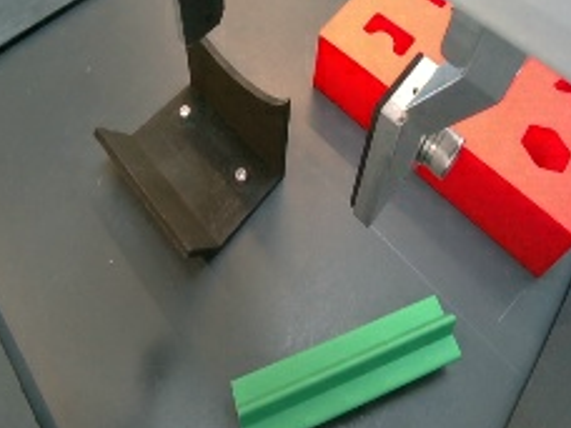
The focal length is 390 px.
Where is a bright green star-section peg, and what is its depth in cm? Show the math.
Position in the image: (346, 376)
Edge pixels: (238, 419), (455, 327)
Size in the image = √((455 − 238)² + (419 − 327)²) = 236 px
Actual size ≈ 14.9 cm
Depth = focal length × actual size ÷ size in the image = 390 × 14.9 ÷ 236 = 24.6 cm
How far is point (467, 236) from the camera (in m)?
0.319
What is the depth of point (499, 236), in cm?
31.2
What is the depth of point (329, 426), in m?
0.257
